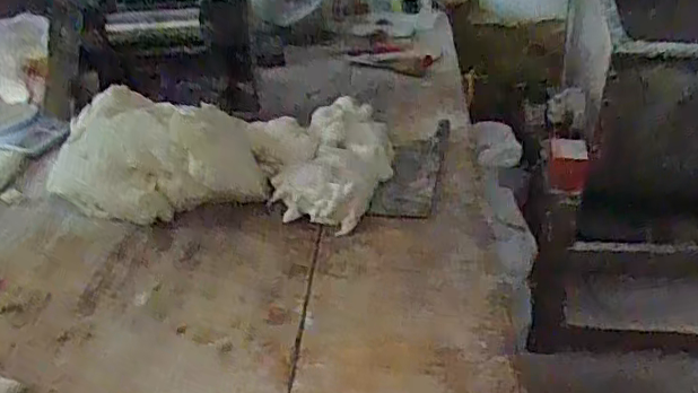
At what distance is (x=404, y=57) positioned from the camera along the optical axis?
1487mm

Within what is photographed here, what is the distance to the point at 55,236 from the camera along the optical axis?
92.7cm

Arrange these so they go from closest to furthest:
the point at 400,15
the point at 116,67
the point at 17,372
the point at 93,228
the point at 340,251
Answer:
1. the point at 17,372
2. the point at 340,251
3. the point at 93,228
4. the point at 116,67
5. the point at 400,15

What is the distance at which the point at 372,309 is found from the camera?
0.74 m

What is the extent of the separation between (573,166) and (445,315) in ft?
3.41

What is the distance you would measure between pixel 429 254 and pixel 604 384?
0.29 meters

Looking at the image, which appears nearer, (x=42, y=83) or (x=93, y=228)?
(x=93, y=228)

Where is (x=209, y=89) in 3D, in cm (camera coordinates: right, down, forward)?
(-27.4, -21.0, 124.8)

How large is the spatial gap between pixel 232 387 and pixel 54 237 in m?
0.43

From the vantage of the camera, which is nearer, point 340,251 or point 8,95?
point 340,251

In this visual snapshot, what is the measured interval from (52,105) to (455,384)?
1039 millimetres

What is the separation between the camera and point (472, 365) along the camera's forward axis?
2.158 ft

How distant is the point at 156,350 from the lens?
70.5cm

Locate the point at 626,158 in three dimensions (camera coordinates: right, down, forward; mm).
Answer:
(617, -84, 1415)

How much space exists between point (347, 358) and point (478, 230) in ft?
1.04

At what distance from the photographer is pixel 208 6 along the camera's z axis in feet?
3.90

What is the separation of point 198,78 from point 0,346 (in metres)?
0.65

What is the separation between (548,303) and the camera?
946mm

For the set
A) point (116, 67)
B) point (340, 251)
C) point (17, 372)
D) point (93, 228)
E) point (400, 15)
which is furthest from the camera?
point (400, 15)

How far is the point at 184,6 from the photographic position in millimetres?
1145

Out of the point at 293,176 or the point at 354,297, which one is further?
the point at 293,176

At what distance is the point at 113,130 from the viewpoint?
101.2 centimetres

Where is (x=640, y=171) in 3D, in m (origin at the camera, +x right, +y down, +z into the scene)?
(0.652, -0.057, 1.418)
